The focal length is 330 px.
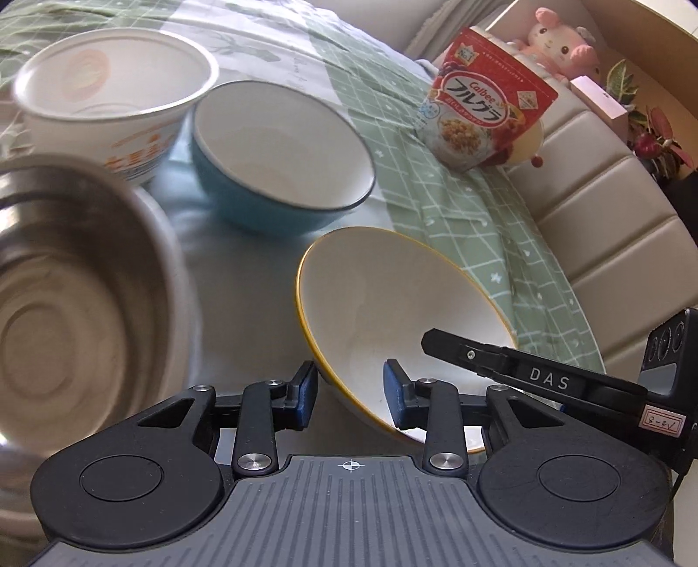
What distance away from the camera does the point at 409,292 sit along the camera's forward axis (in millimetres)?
212

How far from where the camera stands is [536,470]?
51 mm

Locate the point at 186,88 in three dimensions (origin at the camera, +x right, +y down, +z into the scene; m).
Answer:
(-0.118, -0.144, 0.182)

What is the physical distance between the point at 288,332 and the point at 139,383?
99 mm

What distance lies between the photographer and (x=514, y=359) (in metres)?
0.139

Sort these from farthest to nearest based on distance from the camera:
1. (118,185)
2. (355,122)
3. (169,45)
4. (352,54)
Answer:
(352,54) → (355,122) → (169,45) → (118,185)

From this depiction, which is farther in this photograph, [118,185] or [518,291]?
[518,291]

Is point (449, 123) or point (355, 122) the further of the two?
point (449, 123)

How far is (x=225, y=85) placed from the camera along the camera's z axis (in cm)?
19.6

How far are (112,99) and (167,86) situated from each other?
0.065 m

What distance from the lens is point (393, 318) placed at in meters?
0.204

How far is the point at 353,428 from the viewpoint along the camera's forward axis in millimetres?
194

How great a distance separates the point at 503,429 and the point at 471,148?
1.823 feet

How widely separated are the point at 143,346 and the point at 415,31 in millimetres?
2306

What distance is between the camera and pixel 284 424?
3.72 inches

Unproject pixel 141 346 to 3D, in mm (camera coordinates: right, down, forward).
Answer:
(-98, 28, 130)

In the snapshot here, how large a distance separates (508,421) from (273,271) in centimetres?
18.3

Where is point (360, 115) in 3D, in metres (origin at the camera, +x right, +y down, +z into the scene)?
(0.016, -0.256, 0.436)

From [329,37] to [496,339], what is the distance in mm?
806

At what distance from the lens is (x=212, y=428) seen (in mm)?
82

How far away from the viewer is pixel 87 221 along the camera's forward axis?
0.125m

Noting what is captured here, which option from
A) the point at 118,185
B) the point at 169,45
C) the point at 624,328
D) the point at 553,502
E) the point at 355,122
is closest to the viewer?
the point at 553,502

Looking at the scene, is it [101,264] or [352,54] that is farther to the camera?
[352,54]
